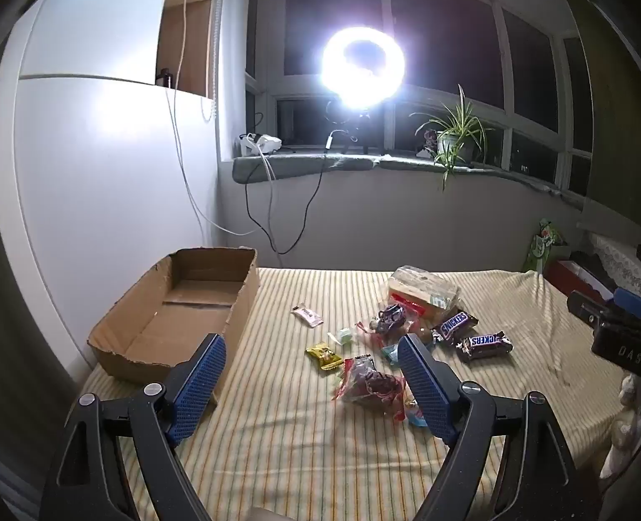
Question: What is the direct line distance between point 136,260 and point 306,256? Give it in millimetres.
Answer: 537

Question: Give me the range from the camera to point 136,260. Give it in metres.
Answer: 0.363

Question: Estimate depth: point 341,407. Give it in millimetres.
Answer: 224

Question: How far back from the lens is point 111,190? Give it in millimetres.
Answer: 284

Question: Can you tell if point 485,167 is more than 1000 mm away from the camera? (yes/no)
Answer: No.

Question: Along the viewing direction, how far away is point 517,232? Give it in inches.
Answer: 31.0

